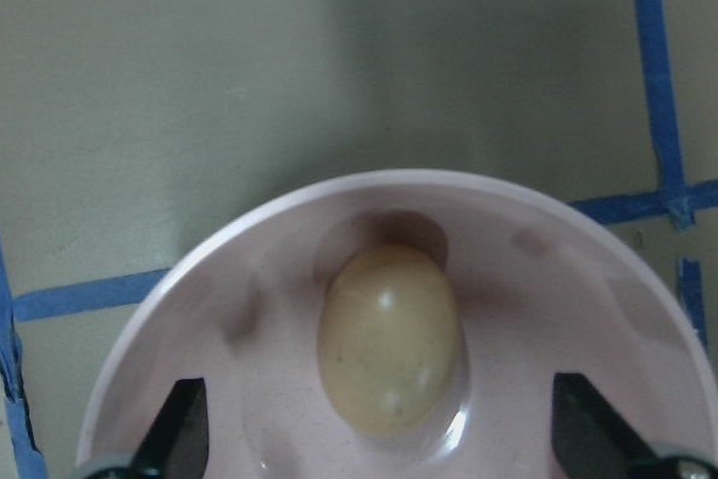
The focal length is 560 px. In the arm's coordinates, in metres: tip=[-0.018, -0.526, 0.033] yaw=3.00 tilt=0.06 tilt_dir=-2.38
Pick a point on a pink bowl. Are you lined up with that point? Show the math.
Pink bowl: at (243, 272)
Where the gripper would land: (374, 390)
Offset right in the picture ≈ -0.038 m
Offset up in the picture ≈ 0.032 m
Picture right, in the arm's axes = (cos(yaw), sin(yaw)) = (cos(3.00), sin(3.00)) = (-0.990, 0.141)
Picture up, in the arm's axes = (-sin(yaw), cos(yaw)) = (-0.141, -0.990)
Move = offset right × picture right + offset up × picture up = -0.038 × (-0.990, 0.141) + 0.032 × (-0.141, -0.990) = (0.033, -0.037) m
New position = tip + move = (-0.018, -0.526) + (0.033, -0.037) = (0.015, -0.563) m
Length of the move = √(0.033² + (-0.037)²) = 0.050 m
Lined up (within 0.02 m)? 0.050 ≥ 0.02, so no
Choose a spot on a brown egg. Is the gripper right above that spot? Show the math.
Brown egg: at (390, 339)
Where the gripper would land: (374, 390)
Offset right in the picture ≈ 0.005 m
Offset up in the picture ≈ 0.015 m
Picture right, in the arm's axes = (cos(yaw), sin(yaw)) = (cos(3.00), sin(3.00)) = (-0.990, 0.141)
Picture up, in the arm's axes = (-sin(yaw), cos(yaw)) = (-0.141, -0.990)
Move = offset right × picture right + offset up × picture up = 0.005 × (-0.990, 0.141) + 0.015 × (-0.141, -0.990) = (-0.007, -0.014) m
New position = tip + move = (-0.018, -0.526) + (-0.007, -0.014) = (-0.025, -0.540) m
Length of the move = √((-0.007)² + (-0.014)²) = 0.016 m
Lined up (within 0.02 m)? 0.016 < 0.02, so yes
